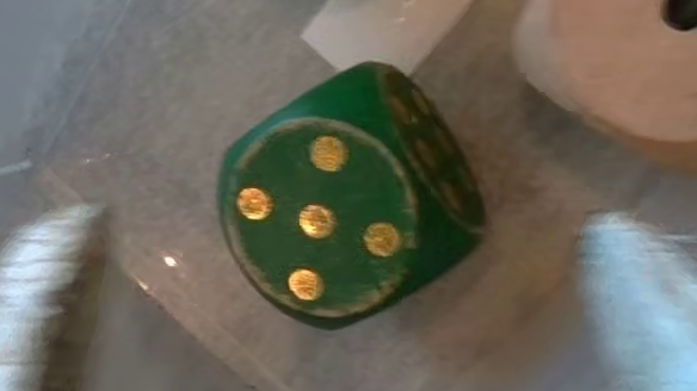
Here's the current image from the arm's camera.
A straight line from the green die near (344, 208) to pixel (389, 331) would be 3 inches long.
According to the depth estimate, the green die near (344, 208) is 7 inches from the camera.
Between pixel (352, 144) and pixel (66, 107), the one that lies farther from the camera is pixel (66, 107).
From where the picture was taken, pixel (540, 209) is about 9 inches away.
